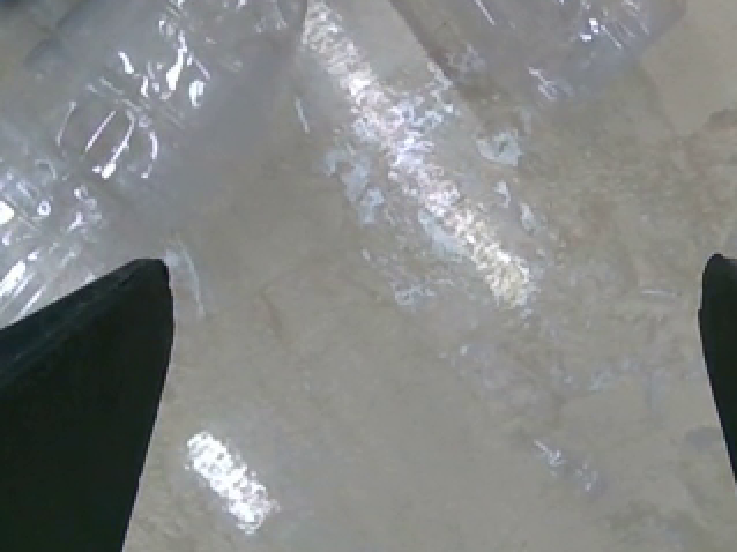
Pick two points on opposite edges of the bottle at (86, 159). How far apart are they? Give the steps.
Real size ≈ 6.9 cm
Edges: (10, 88), (174, 241)
Apparent size = √((174 − 10)² + (241 − 88)²) = 224 px
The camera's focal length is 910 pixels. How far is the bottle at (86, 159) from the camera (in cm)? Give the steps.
Distance from the camera = focal length × real size ÷ apparent size = 910 × 6.9 ÷ 224 = 28.0 cm
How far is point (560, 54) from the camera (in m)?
0.266
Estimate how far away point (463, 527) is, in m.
0.337
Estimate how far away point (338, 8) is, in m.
0.316
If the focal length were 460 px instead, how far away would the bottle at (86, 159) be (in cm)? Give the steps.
Distance from the camera = focal length × real size ÷ apparent size = 460 × 6.9 ÷ 224 = 14.2 cm
